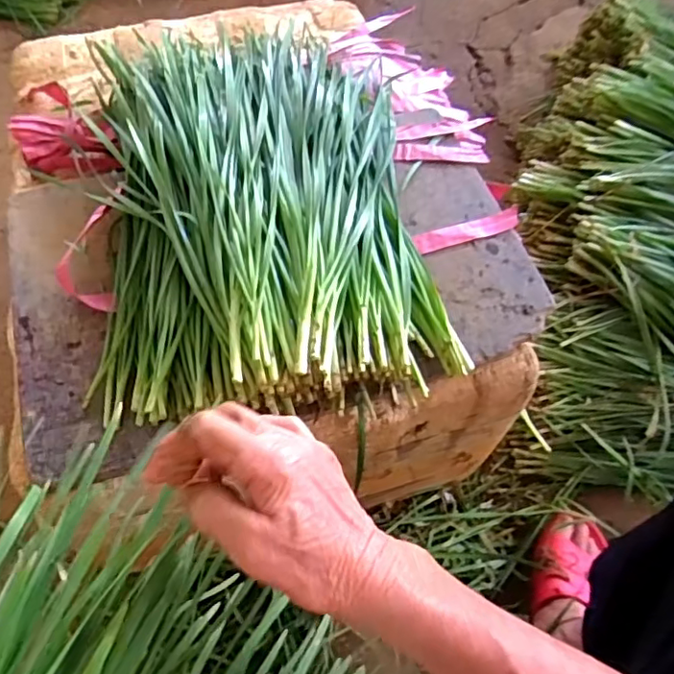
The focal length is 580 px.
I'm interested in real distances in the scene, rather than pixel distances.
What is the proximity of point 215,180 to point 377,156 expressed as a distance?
0.17 metres

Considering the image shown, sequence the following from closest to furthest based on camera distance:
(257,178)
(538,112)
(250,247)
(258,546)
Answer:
(258,546) < (250,247) < (257,178) < (538,112)

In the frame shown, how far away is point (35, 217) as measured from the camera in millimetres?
514

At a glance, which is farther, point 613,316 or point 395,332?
point 613,316

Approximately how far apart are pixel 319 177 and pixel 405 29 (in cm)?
83.4

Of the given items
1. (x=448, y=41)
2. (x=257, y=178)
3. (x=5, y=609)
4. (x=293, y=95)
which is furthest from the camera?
(x=448, y=41)

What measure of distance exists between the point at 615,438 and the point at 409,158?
1.359 ft

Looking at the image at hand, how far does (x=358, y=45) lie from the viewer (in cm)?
67.5

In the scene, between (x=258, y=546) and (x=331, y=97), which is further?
(x=331, y=97)

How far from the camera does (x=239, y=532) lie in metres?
0.26

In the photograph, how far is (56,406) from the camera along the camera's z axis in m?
0.43

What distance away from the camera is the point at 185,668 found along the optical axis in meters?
0.33

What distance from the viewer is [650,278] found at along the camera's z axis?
665mm

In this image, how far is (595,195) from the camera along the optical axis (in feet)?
2.36

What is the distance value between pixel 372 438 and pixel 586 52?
2.489 ft

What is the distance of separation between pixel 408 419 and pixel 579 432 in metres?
0.31

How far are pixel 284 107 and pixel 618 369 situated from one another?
469mm

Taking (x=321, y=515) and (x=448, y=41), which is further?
(x=448, y=41)

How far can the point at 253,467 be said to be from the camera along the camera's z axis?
27.1 centimetres

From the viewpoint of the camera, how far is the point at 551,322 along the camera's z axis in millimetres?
677

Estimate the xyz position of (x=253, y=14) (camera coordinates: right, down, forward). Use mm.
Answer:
(-101, -391, 701)

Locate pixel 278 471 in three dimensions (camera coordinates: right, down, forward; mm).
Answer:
(-27, 63, 270)

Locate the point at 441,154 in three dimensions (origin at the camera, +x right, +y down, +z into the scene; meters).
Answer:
(0.102, -0.179, 0.566)
